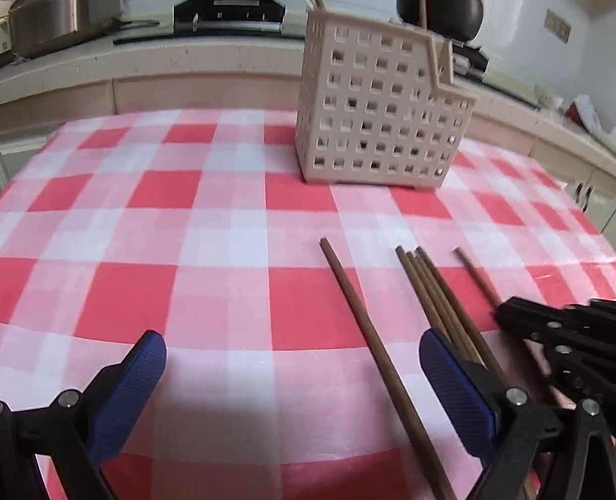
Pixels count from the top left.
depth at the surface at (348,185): 27 cm
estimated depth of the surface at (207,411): 12 cm
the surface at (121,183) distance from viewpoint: 23 cm
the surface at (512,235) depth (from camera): 26 cm
